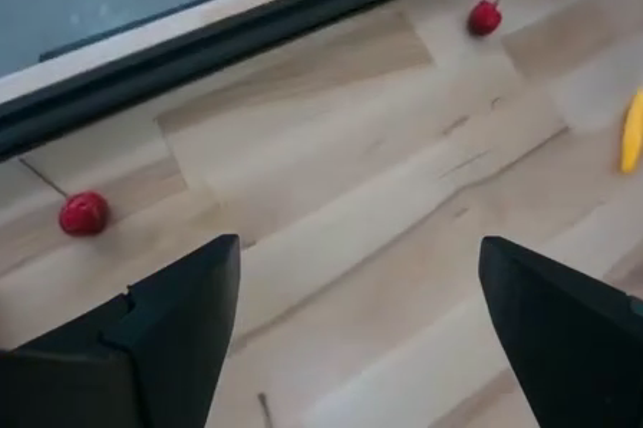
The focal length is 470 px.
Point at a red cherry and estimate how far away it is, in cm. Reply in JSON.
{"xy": [83, 211], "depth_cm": 21.9}
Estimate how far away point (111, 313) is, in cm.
6.7
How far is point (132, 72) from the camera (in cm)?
24.1
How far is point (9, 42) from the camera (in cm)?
106.8
